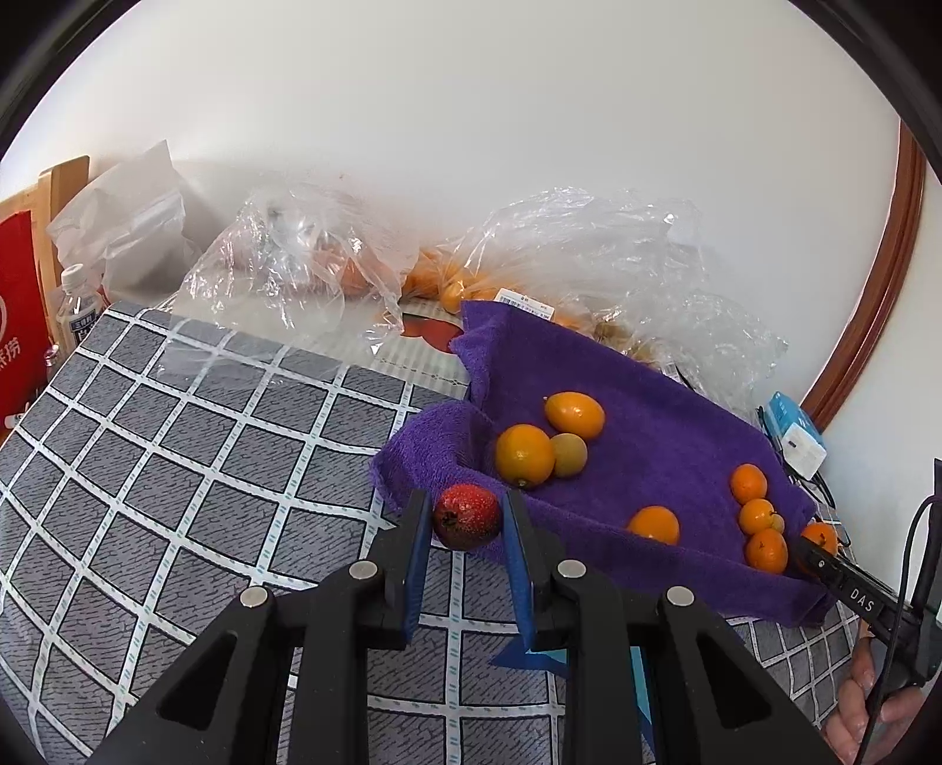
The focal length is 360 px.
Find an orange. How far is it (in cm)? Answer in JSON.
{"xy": [524, 458], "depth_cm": 18.1}
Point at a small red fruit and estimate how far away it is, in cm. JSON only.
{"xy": [465, 516], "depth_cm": 11.0}
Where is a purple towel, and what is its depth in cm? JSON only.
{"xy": [669, 447], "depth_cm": 27.6}
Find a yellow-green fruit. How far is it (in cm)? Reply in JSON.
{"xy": [570, 452], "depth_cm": 20.0}
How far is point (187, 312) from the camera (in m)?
0.19
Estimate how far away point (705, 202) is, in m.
0.33
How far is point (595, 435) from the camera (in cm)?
23.3
